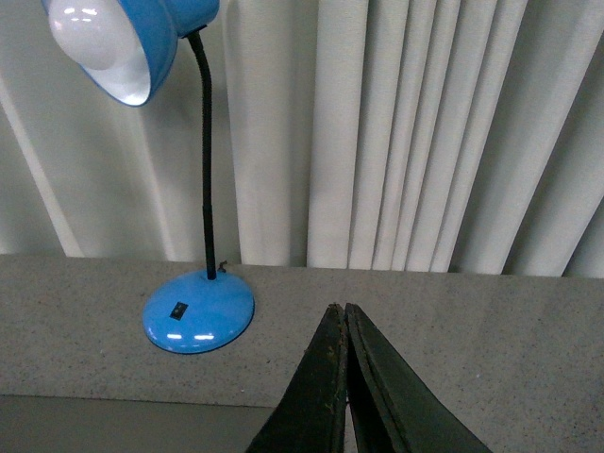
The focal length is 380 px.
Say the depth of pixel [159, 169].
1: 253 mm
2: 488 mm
2
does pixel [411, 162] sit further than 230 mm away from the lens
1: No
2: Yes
2
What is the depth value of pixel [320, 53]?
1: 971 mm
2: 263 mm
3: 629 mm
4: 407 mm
4
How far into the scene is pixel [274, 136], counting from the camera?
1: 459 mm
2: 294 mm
1
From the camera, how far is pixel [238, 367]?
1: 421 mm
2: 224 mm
1
